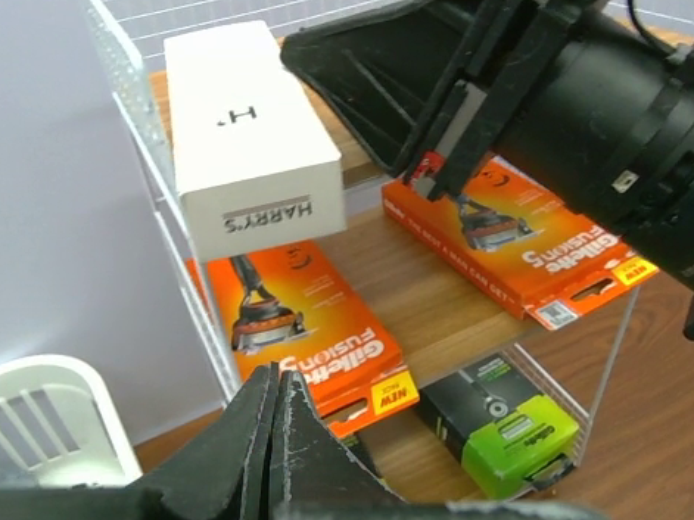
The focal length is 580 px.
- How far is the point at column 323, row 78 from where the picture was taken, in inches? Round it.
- I'd estimate 9 in.
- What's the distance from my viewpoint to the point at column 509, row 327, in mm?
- Roughly 389 mm from the viewpoint.
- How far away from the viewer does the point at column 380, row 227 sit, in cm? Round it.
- Somewhere near 49 cm.
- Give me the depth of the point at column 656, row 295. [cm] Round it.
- The point at column 656, row 295 sits about 76 cm away.
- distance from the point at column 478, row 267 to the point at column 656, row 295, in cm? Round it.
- Around 46 cm, point to point.
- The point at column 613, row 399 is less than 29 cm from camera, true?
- nope
